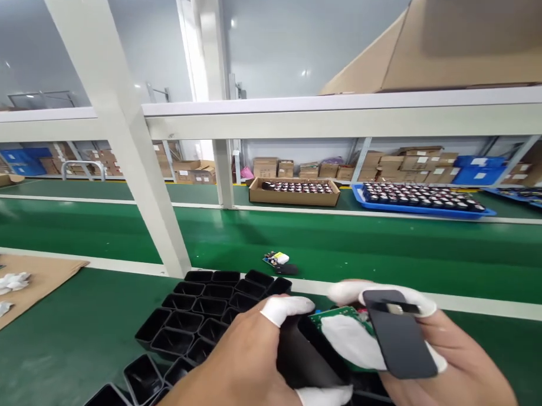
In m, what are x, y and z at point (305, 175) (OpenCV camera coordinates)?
(0.555, -0.605, 3.183)

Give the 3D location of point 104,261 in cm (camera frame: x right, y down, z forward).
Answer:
(-45.2, 21.2, 44.2)

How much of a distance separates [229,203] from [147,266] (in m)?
0.45

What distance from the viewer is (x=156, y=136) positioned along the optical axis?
26.1 centimetres

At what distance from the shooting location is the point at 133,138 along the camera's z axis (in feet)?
0.75

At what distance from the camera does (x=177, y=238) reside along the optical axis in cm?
35.6

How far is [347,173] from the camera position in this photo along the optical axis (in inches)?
133.69

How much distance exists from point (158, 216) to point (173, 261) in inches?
5.92

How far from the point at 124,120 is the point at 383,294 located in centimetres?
35.0

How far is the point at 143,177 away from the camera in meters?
0.26

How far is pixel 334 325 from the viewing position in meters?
0.15

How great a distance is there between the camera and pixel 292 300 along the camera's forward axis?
0.528 feet

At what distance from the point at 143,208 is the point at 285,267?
36.5cm

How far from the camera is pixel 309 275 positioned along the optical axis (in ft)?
1.50

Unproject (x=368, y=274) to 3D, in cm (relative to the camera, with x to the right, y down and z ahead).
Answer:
(22.9, 22.9, 47.9)

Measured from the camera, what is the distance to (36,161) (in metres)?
3.23
